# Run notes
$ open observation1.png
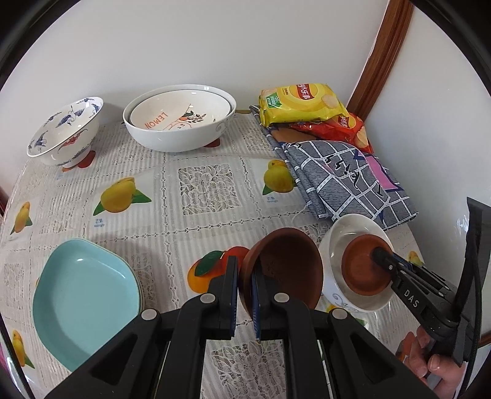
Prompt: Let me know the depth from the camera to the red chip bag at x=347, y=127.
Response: 34.6 centimetres

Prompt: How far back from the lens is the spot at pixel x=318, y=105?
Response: 31.0 centimetres

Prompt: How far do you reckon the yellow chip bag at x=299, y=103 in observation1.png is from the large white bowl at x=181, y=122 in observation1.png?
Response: 23.8 centimetres

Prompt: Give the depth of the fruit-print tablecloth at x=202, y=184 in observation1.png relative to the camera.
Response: 26.5 centimetres

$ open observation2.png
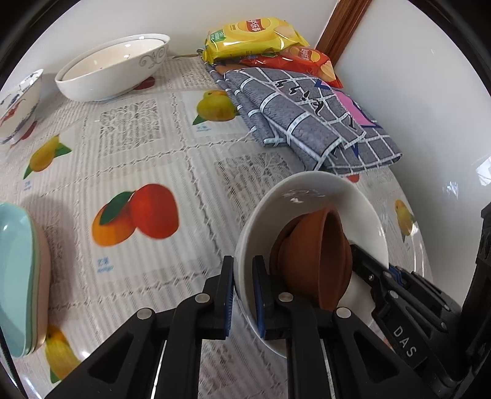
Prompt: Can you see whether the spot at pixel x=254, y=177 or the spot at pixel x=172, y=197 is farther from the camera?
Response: the spot at pixel x=254, y=177

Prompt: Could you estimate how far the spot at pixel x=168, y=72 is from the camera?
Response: 24.3 centimetres

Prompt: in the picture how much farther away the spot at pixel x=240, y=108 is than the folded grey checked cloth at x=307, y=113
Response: 4.9 centimetres

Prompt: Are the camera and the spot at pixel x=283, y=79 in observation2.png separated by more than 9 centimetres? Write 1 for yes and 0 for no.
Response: 1

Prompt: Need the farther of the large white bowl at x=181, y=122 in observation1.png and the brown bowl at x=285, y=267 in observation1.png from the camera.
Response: the large white bowl

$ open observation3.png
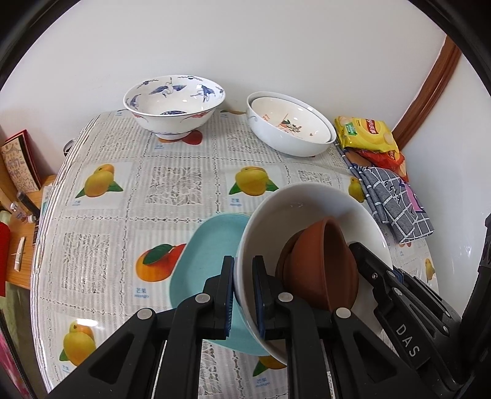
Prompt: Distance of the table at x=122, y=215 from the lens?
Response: 21.7 centimetres

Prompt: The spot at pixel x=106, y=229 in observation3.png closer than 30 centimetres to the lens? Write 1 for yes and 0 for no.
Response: 1

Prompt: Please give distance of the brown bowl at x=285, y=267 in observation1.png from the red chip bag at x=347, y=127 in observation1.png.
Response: 37.4 centimetres

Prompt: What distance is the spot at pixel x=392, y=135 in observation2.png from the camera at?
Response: 33.4 centimetres

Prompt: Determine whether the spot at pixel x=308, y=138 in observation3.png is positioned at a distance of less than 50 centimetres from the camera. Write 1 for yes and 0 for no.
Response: 1

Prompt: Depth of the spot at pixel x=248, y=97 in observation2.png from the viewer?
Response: 19.0 centimetres

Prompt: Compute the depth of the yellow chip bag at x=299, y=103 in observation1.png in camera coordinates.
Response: 32.1 centimetres

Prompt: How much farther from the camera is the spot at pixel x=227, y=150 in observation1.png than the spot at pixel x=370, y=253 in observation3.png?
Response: 19.9 centimetres

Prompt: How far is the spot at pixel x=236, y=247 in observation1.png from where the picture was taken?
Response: 22.5 centimetres

